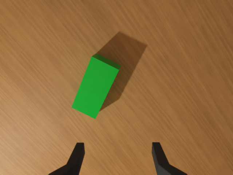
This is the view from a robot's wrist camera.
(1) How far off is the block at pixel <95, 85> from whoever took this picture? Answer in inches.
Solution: I'd estimate 9.9 in.
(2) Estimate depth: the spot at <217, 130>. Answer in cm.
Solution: Roughly 27.3 cm from the viewpoint.
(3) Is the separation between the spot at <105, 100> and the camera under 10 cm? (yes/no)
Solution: No
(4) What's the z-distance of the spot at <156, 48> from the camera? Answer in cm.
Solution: About 24.2 cm from the camera.
